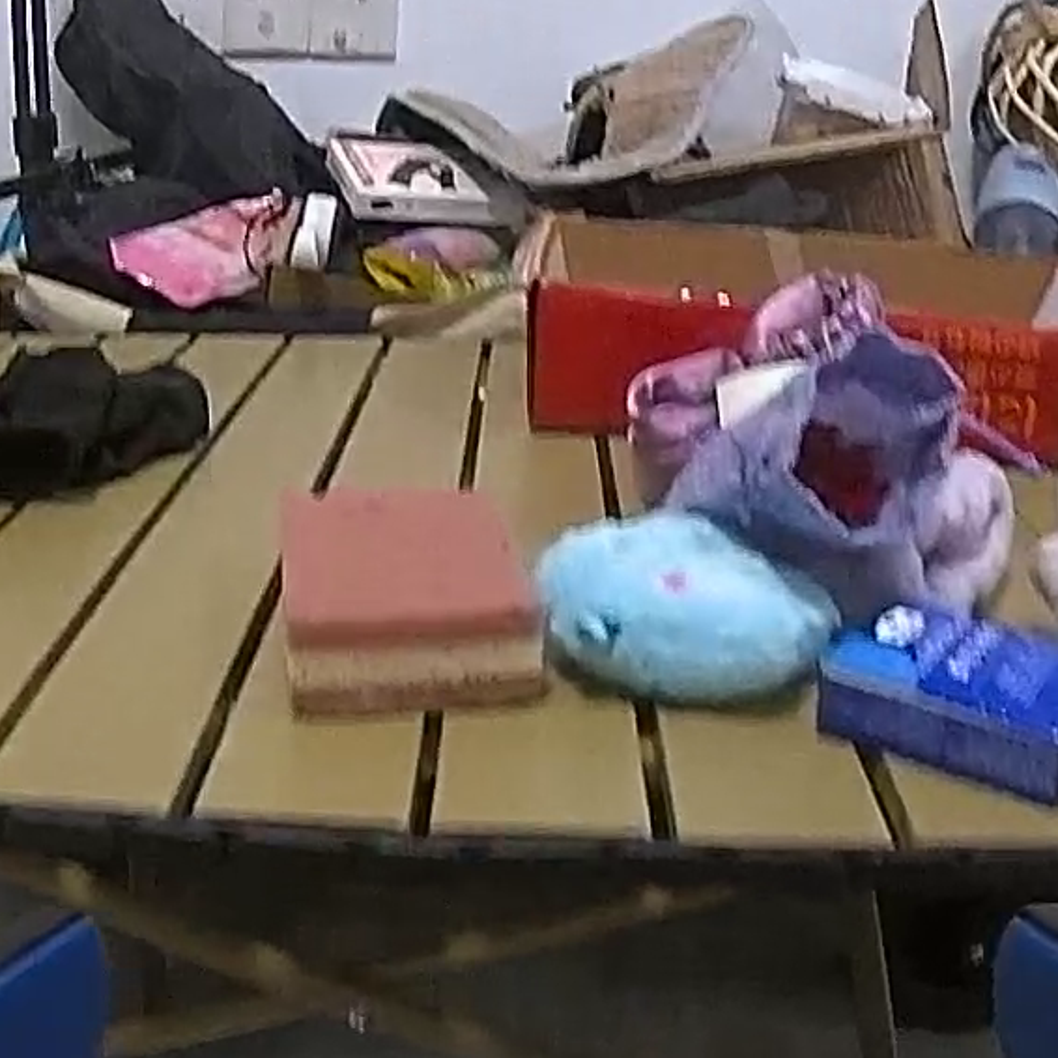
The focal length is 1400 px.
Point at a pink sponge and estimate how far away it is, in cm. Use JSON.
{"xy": [408, 597], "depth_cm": 39.1}
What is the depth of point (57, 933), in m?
0.128
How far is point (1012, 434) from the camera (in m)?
0.653
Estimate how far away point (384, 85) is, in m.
1.338
